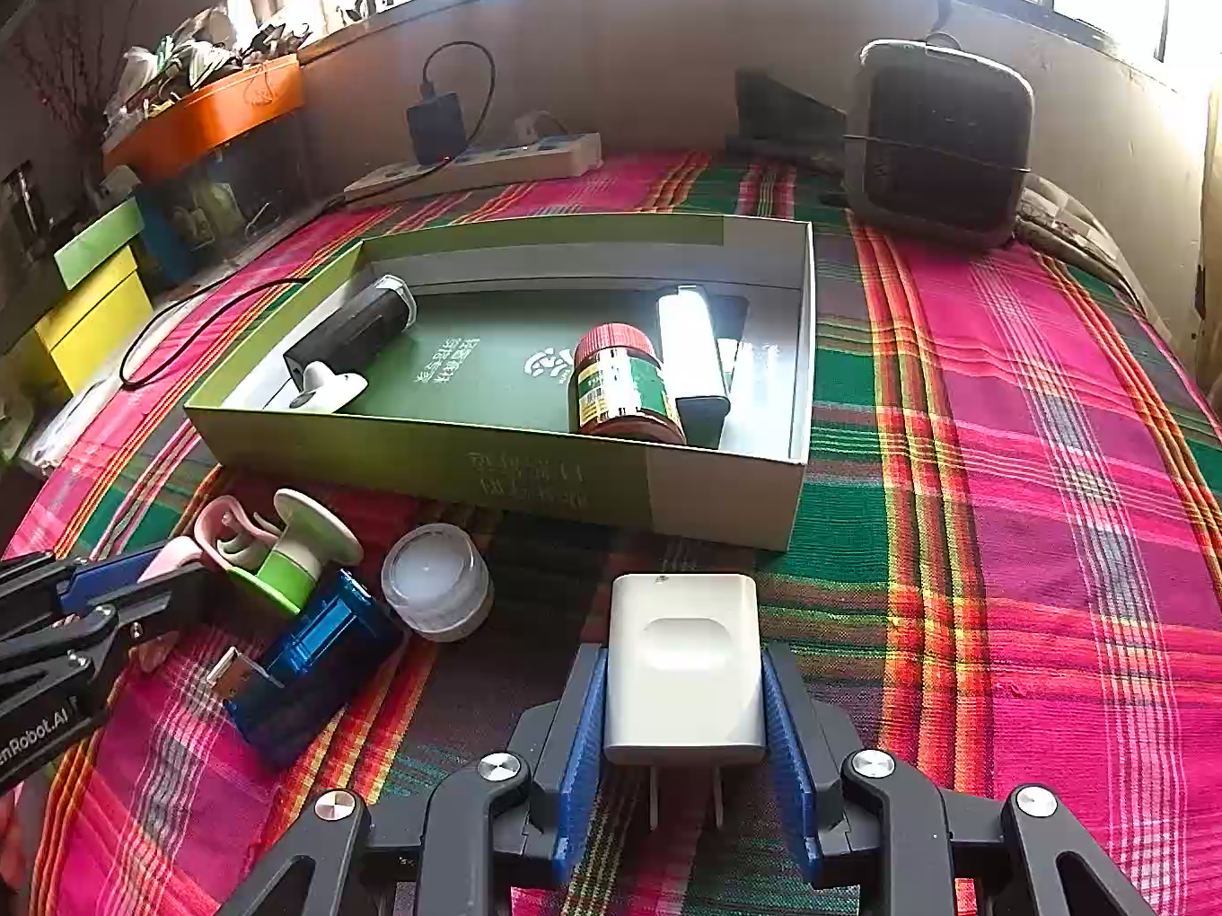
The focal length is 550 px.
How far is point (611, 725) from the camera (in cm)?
10.4
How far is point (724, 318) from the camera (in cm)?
21.9
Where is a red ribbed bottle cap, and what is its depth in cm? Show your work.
Pixel: (614, 334)
Edge pixels: (575, 347), (648, 338)
Apparent size = √((648 − 575)² + (347 − 338)²) = 74 px
Actual size ≈ 2.3 cm
Distance = focal length × actual size / apparent size = 550 × 2.3 / 74 = 17.1 cm
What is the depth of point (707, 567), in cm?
14.7
